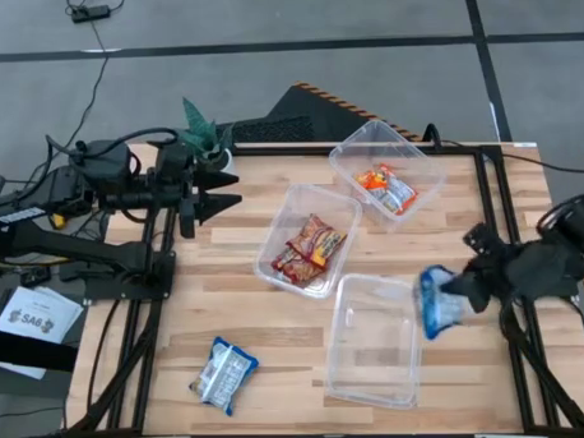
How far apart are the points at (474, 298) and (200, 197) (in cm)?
43.9
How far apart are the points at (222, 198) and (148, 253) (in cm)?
38.3
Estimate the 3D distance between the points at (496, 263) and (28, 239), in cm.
83.6
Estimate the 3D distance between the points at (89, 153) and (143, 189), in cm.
9.5
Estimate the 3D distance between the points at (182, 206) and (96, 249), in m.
0.39
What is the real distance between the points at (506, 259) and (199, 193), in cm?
48.7
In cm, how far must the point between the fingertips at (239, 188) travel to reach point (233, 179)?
2.5
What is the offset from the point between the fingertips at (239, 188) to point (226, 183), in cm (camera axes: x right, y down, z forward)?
-2.6, -1.0, 1.7
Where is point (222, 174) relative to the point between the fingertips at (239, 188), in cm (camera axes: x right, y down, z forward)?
-3.0, -2.5, 0.7
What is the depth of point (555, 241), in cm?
57.1
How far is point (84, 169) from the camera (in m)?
0.56
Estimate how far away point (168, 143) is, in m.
0.62
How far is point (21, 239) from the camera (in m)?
0.75
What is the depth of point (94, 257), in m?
0.84
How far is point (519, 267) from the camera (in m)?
0.55
